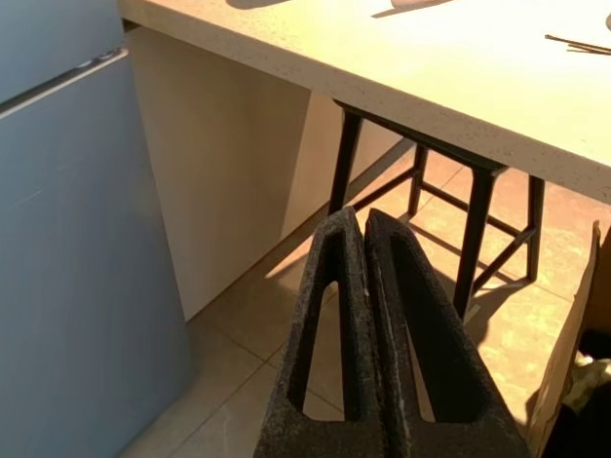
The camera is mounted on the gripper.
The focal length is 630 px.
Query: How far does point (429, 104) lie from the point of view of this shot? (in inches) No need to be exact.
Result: 25 inches
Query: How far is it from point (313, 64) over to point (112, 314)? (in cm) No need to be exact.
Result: 56 centimetres
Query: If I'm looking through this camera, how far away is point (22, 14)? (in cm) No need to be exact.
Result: 71 centimetres
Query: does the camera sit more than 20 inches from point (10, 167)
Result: Yes
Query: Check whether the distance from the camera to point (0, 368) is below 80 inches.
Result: Yes
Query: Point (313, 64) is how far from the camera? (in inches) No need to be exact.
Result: 28 inches
